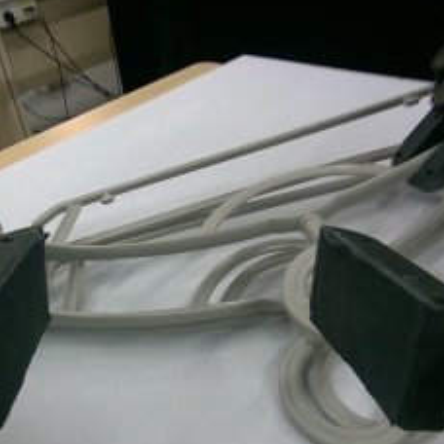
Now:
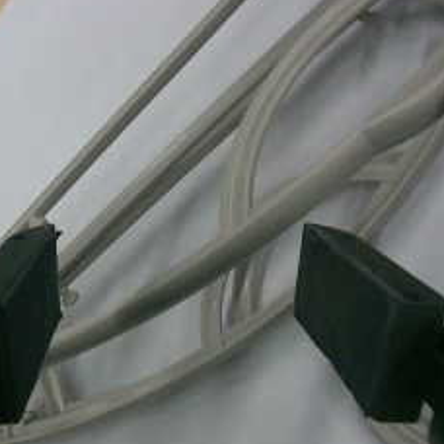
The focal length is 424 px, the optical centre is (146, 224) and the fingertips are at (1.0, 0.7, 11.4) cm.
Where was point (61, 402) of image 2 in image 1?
[71, 305]
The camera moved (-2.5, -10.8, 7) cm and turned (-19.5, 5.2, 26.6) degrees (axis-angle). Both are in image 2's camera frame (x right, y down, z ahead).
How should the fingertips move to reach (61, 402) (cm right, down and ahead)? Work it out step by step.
In image 1: (71, 305)
Lens distortion: small
Corrected for the turn = (71, 305) rotated by (19.5, -5.2, -26.6) degrees = (45, 198)
Disparity in y = 198 - 402 = -204 px
Pixels from centre = 198 - 224 = -26 px
Depth = (focal length * move down - pixels from centre * move ahead) / disparity = (424 * (-10.8) - (-26) * 7) / (-204) = (-4579.2 - (-182)) / (-204) = -4397.2 / (-204) = 21.6 cm
Right of the camera = (x - centre x) * depth / focal length = (61 - 146) * 21.6 / 424 = -4.3 cm
Down from the camera = (y - centre y) * depth / focal length = (402 - 224) * 21.6 / 424 = 9.1 cm
Offset = (right, down, depth) - fingertips = (-4.3, 9.1, 21.6) - (1.0, 0.7, 11.4) = (-5.3, 8.4, 10.2) cm
If I closed now, would that point be between the fingertips? no
